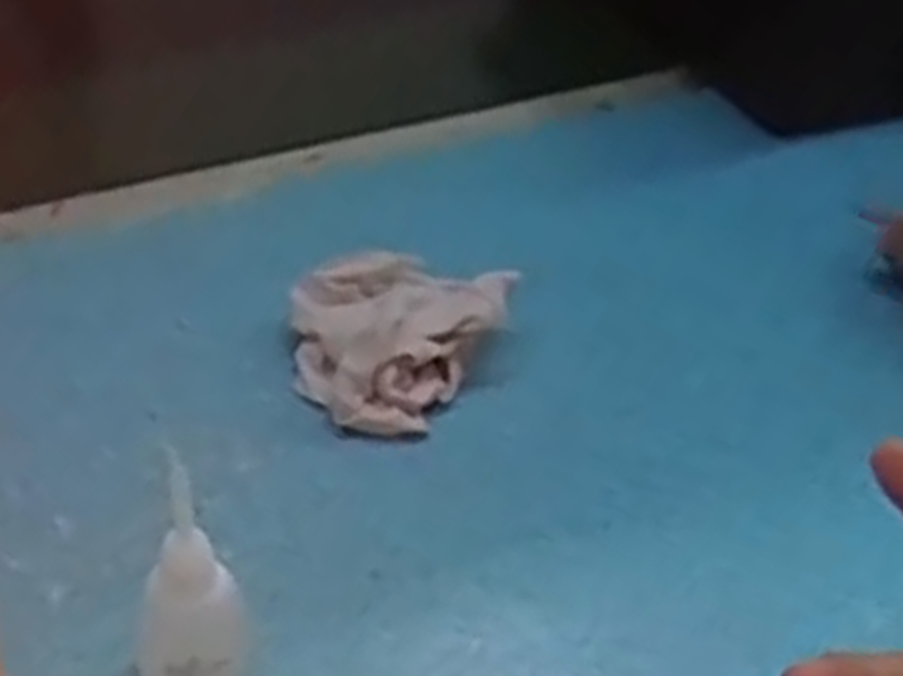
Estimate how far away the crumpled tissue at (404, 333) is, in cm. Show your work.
Endpoints: (289, 314), (506, 314)
True span ~ 8.2 cm
Span in the image = 506 - 289 = 217 px
Focal length ~ 1350 px
Distance = focal length * true span / span in the image = 1350 * 8.2 / 217 = 51.0 cm
